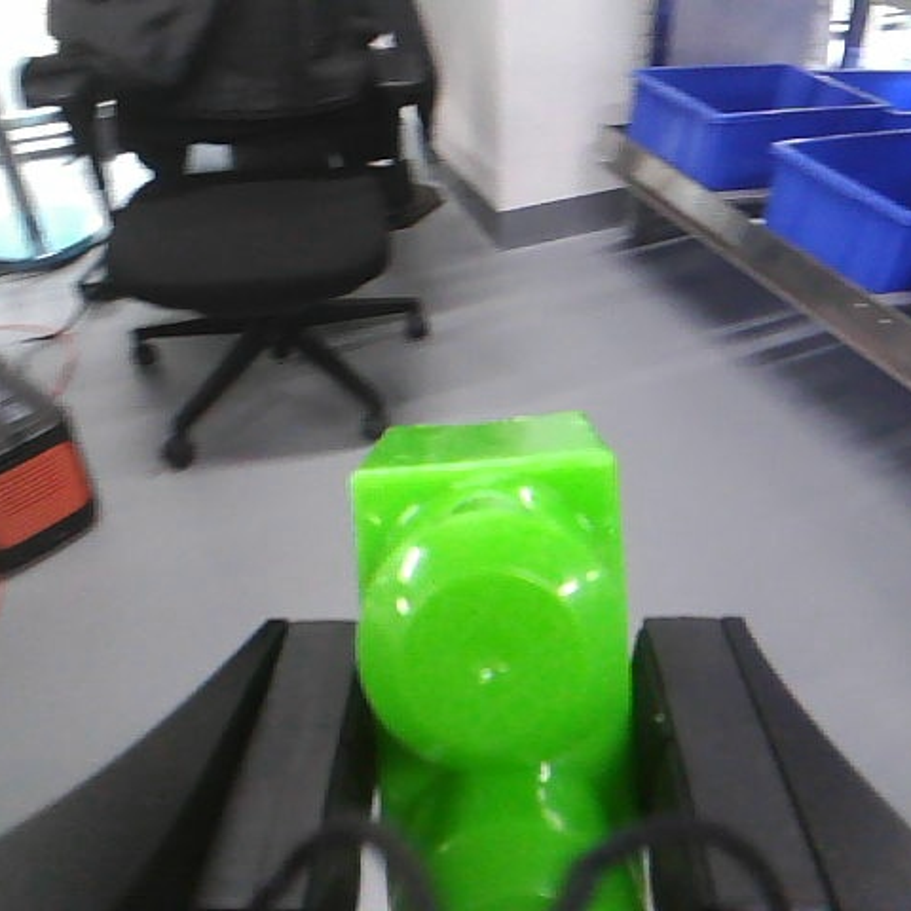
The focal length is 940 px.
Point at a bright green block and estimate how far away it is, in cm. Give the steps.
Location: (486, 522)
Edge pixels: (359, 668), (627, 659)
Size in pixels = √((627 - 359)² + (668 - 659)²) = 268 px
Actual size ≈ 2.8 cm
Distance = focal length × actual size / size in pixels = 940 × 2.8 / 268 = 9.8 cm
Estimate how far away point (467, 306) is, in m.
2.273
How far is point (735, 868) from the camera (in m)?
0.075
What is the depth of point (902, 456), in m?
1.815
